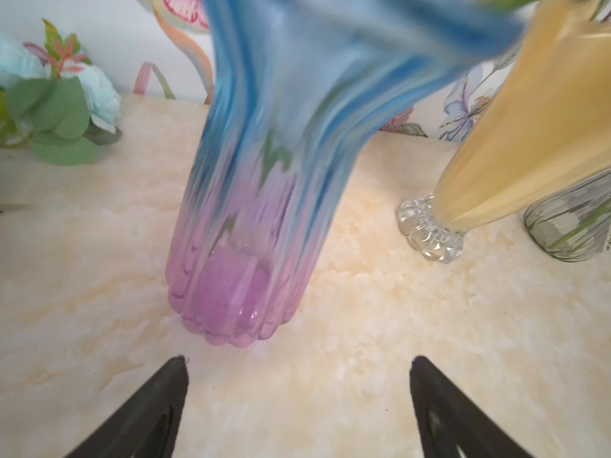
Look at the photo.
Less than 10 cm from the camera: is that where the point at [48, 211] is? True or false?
False.
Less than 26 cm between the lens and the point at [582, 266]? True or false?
False.
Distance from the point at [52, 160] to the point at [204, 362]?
18.3 cm.
